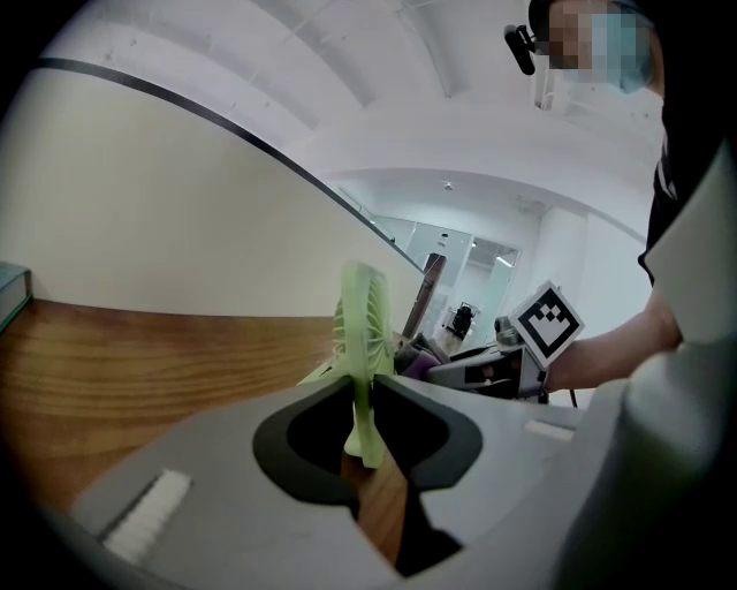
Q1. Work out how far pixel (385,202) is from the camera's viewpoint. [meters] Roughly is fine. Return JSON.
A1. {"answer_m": 4.0}

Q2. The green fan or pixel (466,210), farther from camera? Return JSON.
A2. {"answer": "pixel (466,210)"}

